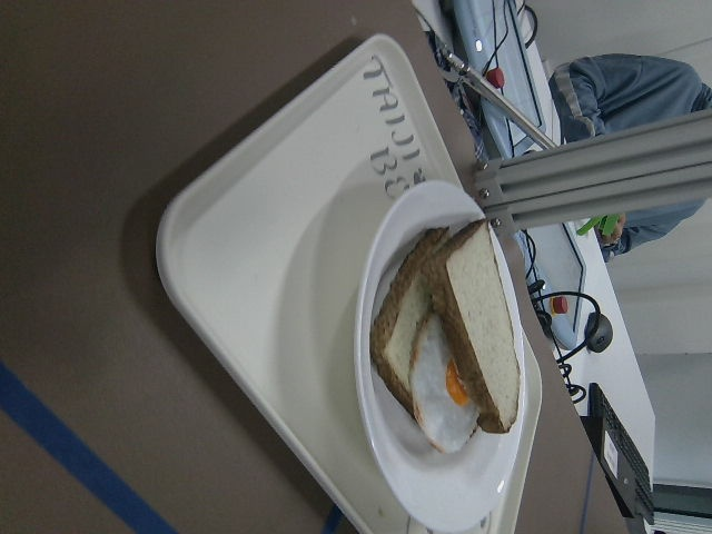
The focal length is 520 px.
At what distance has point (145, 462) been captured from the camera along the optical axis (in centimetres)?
21.2

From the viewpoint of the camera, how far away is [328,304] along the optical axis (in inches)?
12.27

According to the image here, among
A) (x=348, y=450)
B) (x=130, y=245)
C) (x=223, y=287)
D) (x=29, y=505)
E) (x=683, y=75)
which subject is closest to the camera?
(x=29, y=505)

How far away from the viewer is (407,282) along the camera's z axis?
339mm

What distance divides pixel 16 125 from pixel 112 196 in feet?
0.137

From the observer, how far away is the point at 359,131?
354mm

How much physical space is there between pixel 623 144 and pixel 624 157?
11mm

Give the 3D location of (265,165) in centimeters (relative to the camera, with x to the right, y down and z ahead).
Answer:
(-5.0, -5.7, 28.2)

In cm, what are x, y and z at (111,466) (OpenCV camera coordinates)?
(-9.5, 7.7, 20.1)

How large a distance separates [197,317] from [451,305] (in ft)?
0.523

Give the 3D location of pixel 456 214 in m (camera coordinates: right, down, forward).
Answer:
(0.075, -0.042, 0.387)

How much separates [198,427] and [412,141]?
0.891 feet

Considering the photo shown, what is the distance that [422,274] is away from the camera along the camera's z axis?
1.120ft

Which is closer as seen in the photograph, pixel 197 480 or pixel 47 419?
pixel 47 419

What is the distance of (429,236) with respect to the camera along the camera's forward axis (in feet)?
1.189

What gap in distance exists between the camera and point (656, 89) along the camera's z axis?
4.205ft

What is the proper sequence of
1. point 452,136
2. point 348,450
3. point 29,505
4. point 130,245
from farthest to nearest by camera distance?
point 452,136 → point 348,450 → point 130,245 → point 29,505

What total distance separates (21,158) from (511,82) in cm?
77.8

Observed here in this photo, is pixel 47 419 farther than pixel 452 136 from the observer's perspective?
No

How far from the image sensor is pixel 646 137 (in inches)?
15.91

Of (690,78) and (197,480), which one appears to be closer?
(197,480)

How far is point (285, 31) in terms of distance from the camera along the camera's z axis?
0.308 meters

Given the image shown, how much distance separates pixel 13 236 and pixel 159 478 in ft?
0.367
